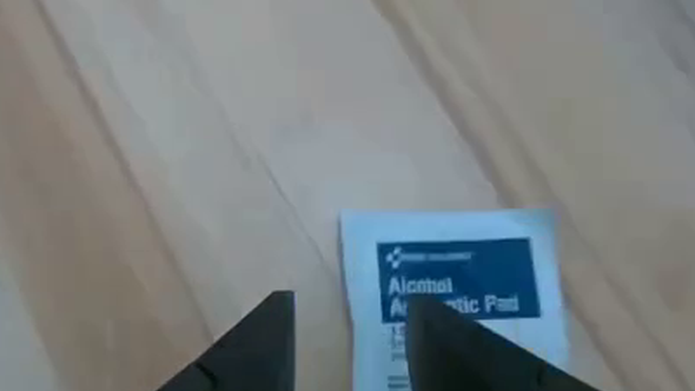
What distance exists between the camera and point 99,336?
0.123 m

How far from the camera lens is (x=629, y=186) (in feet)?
0.481

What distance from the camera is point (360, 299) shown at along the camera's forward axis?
0.131 meters

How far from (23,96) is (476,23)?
120 millimetres

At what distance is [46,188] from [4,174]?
0.037ft

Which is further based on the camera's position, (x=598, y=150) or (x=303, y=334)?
(x=598, y=150)

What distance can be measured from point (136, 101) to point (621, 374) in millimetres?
134

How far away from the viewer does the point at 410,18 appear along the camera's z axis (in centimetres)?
15.4

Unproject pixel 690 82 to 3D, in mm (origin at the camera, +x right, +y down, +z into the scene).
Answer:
(89, -29, 156)

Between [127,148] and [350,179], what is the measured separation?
2.20 inches

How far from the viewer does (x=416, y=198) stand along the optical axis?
0.140 meters

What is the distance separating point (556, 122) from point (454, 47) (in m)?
0.033

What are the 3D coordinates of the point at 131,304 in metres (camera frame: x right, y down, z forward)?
(-0.050, 0.025, 0.126)

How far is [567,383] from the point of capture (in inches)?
2.78

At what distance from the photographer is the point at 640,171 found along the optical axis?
148 mm

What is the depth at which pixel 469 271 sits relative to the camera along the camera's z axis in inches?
5.36

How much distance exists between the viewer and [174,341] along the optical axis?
12.5 centimetres

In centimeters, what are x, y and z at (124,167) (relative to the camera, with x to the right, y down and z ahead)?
(-5.5, -0.7, 13.5)

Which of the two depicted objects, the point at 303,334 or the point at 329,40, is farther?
the point at 329,40

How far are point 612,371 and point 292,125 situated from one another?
95 millimetres
